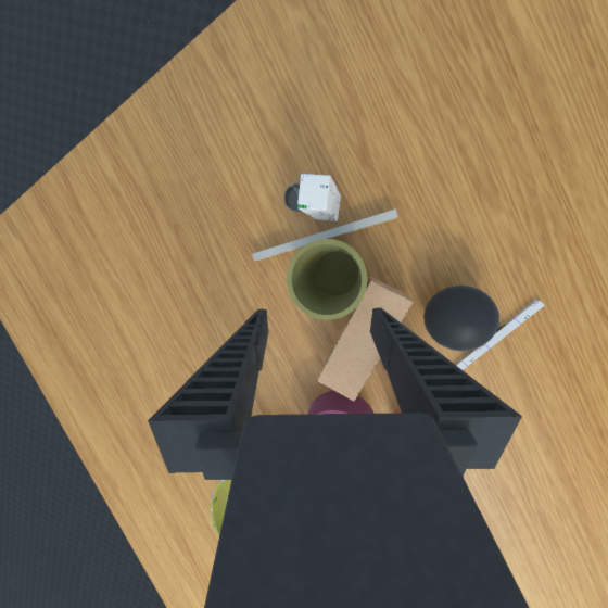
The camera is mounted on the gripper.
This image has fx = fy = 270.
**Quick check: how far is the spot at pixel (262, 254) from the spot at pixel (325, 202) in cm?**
Roughly 12.4 cm.

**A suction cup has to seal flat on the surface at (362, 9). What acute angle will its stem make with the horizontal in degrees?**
Roughly 90°.

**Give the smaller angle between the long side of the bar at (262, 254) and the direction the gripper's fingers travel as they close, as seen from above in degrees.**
Roughly 15°.

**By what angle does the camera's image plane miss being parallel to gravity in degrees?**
Roughly 73°.

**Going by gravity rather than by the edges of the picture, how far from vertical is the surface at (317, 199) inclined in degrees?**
Roughly 90°.

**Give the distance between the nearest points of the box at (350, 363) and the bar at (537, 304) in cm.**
Roughly 8.1 cm.

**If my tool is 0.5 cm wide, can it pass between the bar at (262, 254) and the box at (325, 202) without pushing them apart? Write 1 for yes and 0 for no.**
1

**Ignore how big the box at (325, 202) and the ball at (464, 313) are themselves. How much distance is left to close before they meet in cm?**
Roughly 13.1 cm.

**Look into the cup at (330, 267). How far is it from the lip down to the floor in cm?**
Roughly 8.1 cm.

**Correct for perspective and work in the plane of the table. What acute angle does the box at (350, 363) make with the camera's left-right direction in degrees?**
Roughly 65°.

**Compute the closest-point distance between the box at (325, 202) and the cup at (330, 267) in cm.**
Roughly 2.3 cm.

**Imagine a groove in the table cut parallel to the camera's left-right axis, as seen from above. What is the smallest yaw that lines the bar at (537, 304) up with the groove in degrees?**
Roughly 49°.

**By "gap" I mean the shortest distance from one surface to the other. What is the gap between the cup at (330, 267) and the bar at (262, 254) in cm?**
Roughly 1.0 cm.

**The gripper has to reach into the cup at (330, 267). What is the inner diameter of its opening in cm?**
Roughly 6.5 cm.

